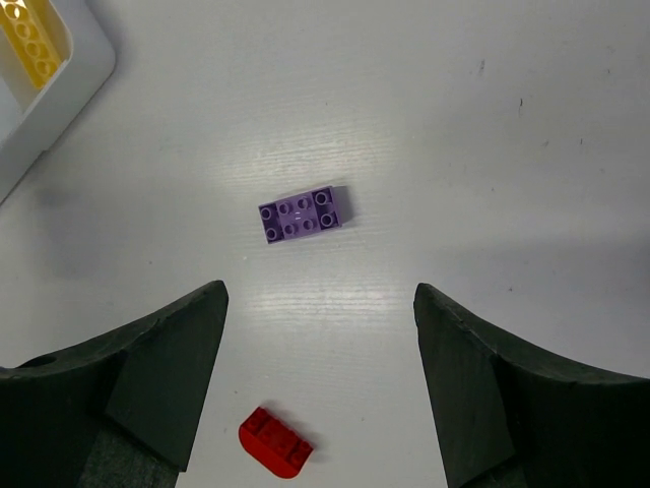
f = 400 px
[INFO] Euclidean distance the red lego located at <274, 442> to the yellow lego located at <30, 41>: 41.7 cm
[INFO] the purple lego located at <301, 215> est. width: 3.1 cm
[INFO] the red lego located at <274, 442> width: 3.8 cm
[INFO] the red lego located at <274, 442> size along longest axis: 6.1 cm
